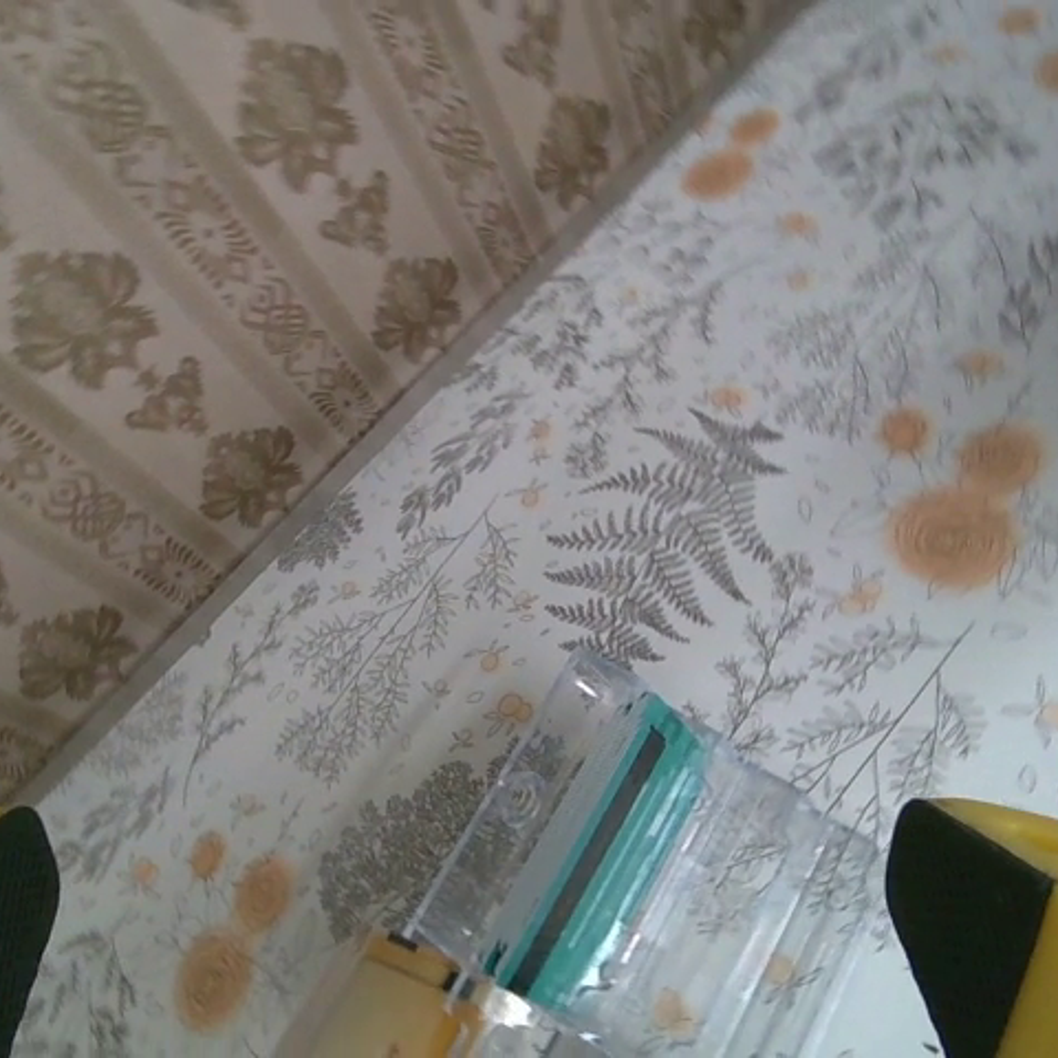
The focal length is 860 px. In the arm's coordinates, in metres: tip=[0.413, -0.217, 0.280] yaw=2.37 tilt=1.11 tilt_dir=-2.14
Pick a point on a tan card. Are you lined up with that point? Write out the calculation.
Tan card: at (389, 1003)
Spot straight below the gripper: (764, 1039)
Gap right in the image ≈ -0.087 m
Gap up in the image ≈ 0.005 m
Image right, in the arm's axes = (cos(yaw), sin(yaw)) = (cos(2.37), sin(2.37)) = (-0.717, 0.697)
Image up, in the arm's axes = (-sin(yaw), cos(yaw)) = (-0.697, -0.717)
Move = gap right × image right + gap up × image up = -0.087 × (-0.717, 0.697) + 0.005 × (-0.697, -0.717) = (0.059, -0.064) m
Target = tip + move = (0.413, -0.217) + (0.059, -0.064) = (0.472, -0.281) m
Length of the move = √(0.059² + (-0.064)²) = 0.087 m
Lined up (within 0.02 m)? 0.087 ≥ 0.02, so no
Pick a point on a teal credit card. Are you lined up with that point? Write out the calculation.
Teal credit card: at (611, 860)
Spot straight below the gripper: (764, 1039)
Gap right in the image ≈ -0.026 m
Gap up in the image ≈ 0.043 m
Image right, in the arm's axes = (cos(yaw), sin(yaw)) = (cos(2.37), sin(2.37)) = (-0.717, 0.697)
Image up, in the arm's axes = (-sin(yaw), cos(yaw)) = (-0.697, -0.717)
Move = gap right × image right + gap up × image up = -0.026 × (-0.717, 0.697) + 0.043 × (-0.697, -0.717) = (-0.011, -0.049) m
Target = tip + move = (0.413, -0.217) + (-0.011, -0.049) = (0.402, -0.266) m
Length of the move = √((-0.011)² + (-0.049)²) = 0.050 m
Lined up (within 0.02 m)? 0.050 ≥ 0.02, so no
